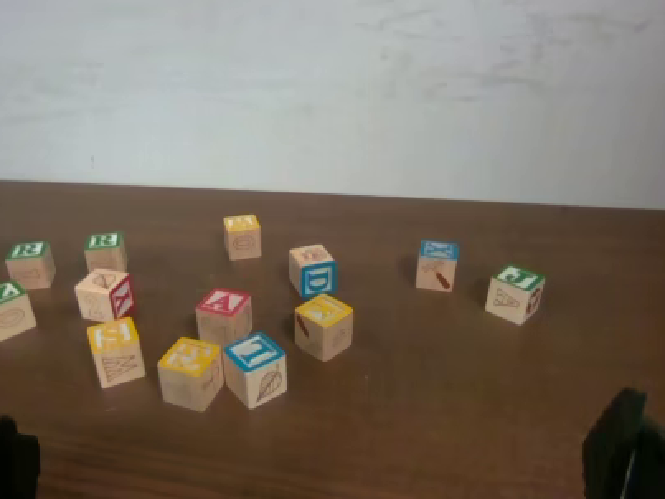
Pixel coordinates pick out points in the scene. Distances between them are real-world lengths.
d(the spot at (611, 285), the spot at (226, 233)): 0.341 m
the spot at (340, 390) camera distance: 0.354 m
estimated depth of the spot at (84, 189): 0.647 m
